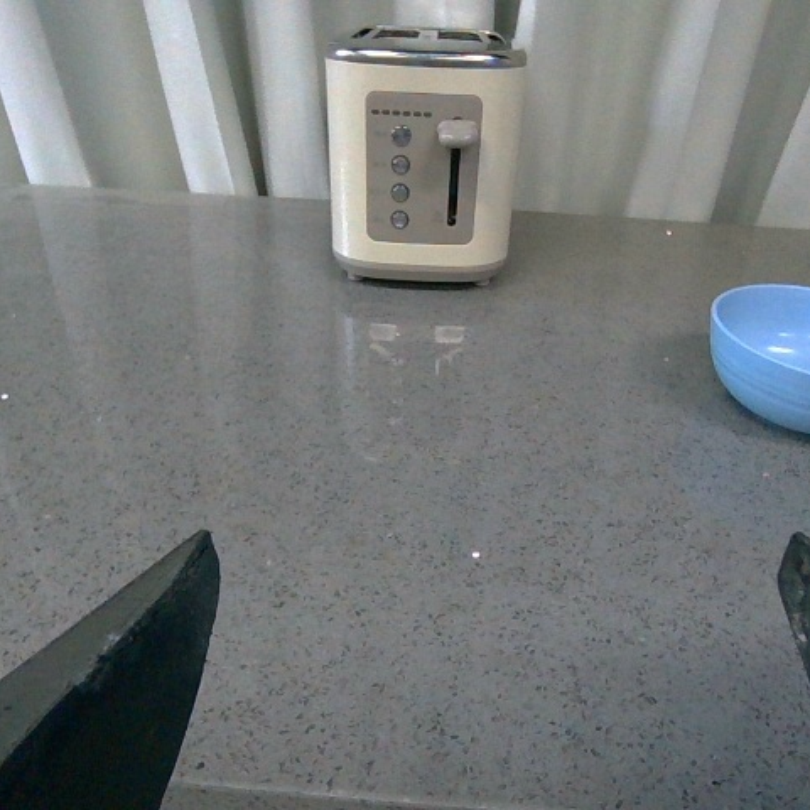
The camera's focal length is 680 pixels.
How far left/right must the TCP travel to sit in line with the blue bowl at pixel <788, 341>? Right 0.244 metres
What's the remaining forward stroke to the blue bowl at pixel <788, 341>? 0.355 metres
